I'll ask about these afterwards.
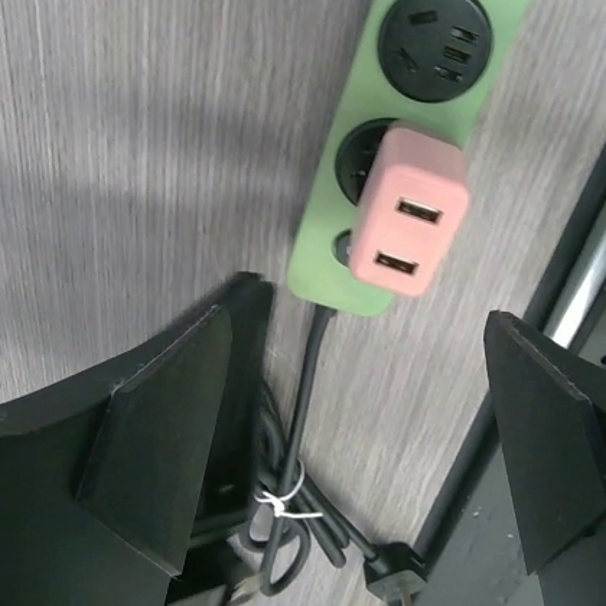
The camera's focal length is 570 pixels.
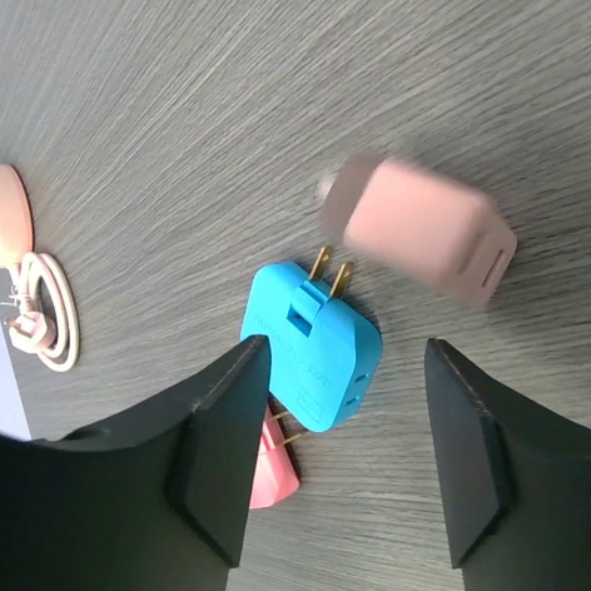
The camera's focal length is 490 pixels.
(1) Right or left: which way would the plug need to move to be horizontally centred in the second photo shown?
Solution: Right
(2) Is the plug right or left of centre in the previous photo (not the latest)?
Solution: Right
